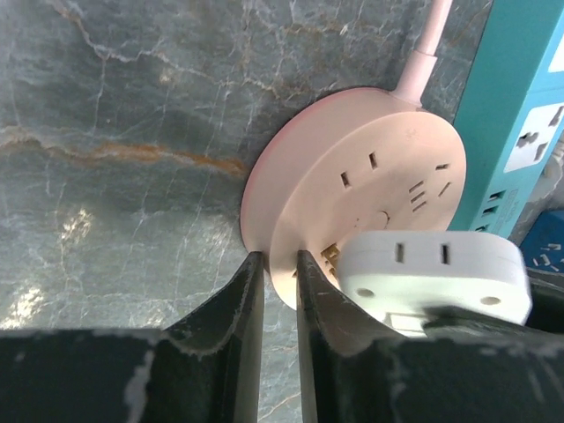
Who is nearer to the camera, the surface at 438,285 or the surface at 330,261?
surface at 438,285
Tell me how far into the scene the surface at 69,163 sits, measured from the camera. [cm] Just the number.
12
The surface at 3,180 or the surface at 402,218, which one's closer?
surface at 3,180
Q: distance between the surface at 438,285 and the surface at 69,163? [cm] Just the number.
12
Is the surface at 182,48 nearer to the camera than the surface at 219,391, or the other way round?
surface at 219,391
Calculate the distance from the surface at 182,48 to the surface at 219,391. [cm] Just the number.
10
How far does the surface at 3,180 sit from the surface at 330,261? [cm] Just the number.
11
